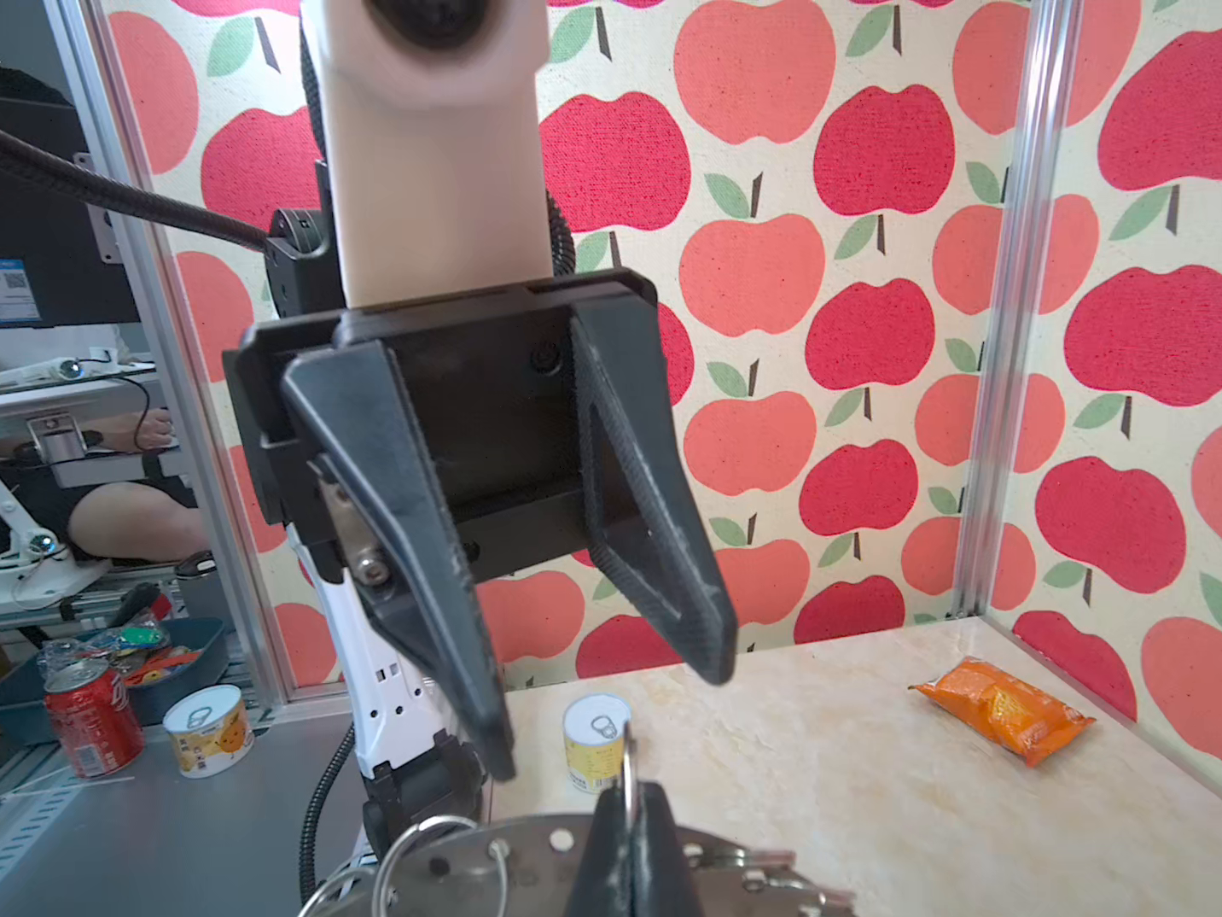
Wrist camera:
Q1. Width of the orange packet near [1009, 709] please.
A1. approx. 3.0 inches

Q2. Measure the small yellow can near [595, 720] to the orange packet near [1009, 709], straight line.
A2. approx. 17.4 inches

